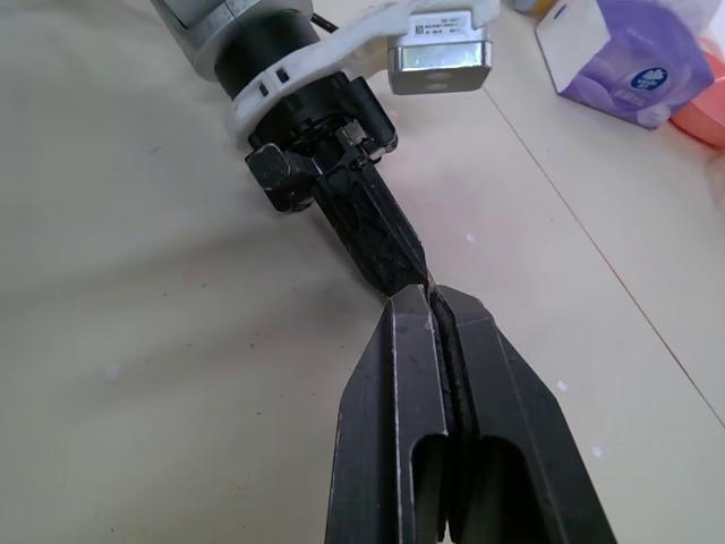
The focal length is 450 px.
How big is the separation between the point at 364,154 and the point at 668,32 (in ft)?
1.011

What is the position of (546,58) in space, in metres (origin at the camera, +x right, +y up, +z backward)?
(0.156, 0.175, -0.367)

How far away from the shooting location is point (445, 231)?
225 mm

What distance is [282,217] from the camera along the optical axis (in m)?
0.199

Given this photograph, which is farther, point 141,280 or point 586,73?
point 586,73

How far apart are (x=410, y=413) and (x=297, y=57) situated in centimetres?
13.7

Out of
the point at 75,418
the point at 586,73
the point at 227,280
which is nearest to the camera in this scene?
the point at 75,418

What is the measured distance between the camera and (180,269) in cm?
17.0

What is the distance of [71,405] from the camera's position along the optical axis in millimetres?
134

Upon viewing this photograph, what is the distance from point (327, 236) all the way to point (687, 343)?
8.73 inches

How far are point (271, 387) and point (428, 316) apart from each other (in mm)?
100

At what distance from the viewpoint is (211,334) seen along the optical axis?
6.39 inches

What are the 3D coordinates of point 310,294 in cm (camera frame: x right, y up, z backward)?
(-1.9, -1.0, -18.7)

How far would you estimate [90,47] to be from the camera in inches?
8.04

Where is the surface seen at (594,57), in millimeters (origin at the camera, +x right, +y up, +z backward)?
(171, 154, -321)

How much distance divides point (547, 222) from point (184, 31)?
210mm

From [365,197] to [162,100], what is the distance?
0.364ft

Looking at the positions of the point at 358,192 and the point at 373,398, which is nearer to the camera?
the point at 373,398

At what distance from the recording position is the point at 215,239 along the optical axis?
0.182 m

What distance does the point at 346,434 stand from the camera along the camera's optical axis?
61 mm

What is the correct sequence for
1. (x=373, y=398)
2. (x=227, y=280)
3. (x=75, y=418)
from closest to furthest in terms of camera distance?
(x=373, y=398), (x=75, y=418), (x=227, y=280)

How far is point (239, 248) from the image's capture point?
184mm
